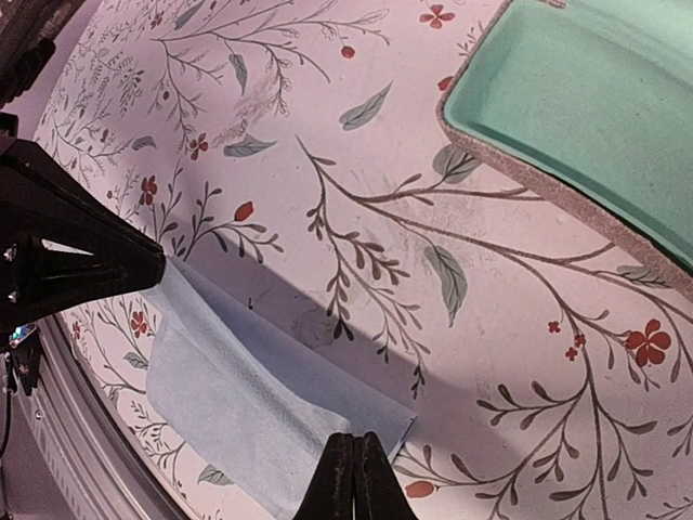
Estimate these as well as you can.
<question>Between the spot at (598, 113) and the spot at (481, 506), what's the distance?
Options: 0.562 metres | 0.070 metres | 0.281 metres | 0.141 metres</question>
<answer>0.141 metres</answer>
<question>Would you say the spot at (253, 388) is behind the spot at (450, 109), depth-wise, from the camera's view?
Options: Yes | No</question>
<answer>Yes</answer>
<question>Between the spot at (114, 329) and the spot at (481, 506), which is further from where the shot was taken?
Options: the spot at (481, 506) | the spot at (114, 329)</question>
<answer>the spot at (114, 329)</answer>
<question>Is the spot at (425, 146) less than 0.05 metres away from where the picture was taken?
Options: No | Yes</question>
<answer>No</answer>
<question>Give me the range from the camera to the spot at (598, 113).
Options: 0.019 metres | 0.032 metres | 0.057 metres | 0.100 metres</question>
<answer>0.100 metres</answer>
